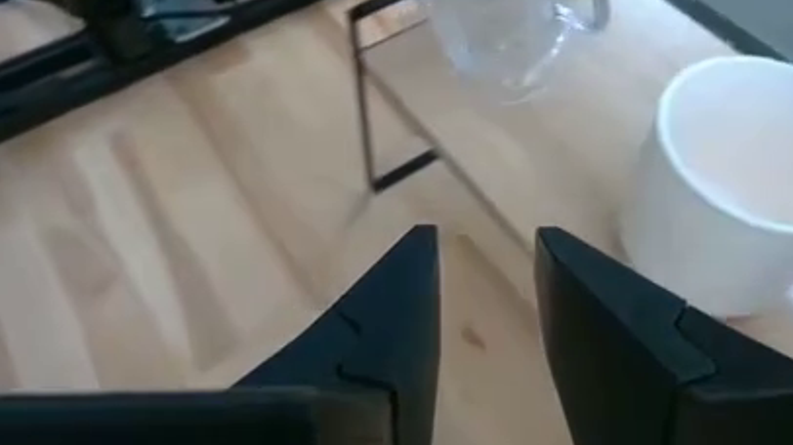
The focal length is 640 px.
The left-right offset of the mug with respect to the end effector is 0.14 metres right.
